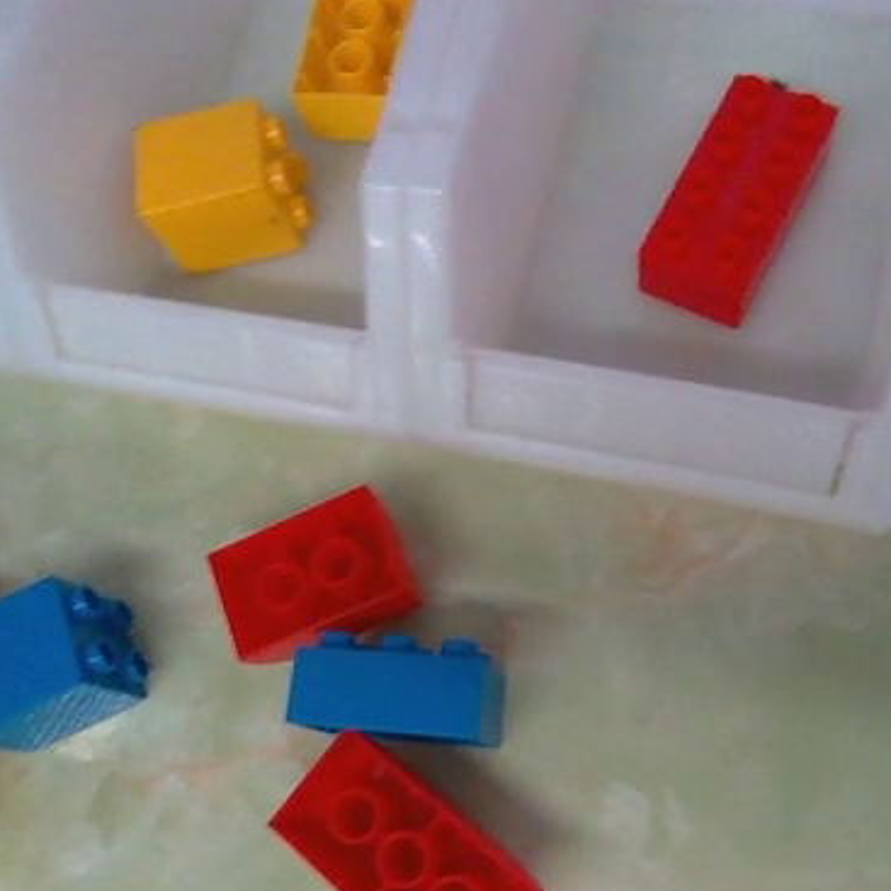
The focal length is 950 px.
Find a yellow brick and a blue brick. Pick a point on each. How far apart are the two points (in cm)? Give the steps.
Yellow brick: at (219, 176), depth ≈ 26.8 cm
Blue brick: at (42, 664), depth ≈ 24.2 cm
Difference across the image ≈ 14.2 cm
Depth difference = 26.8 - 24.2 = 2.6 cm
Straight-line distance = √(difference across the image² + depth difference²) = √(14.2² + 2.6²) = 14.4 cm
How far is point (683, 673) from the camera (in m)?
0.249
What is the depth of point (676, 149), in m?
0.285
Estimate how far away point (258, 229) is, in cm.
28.2
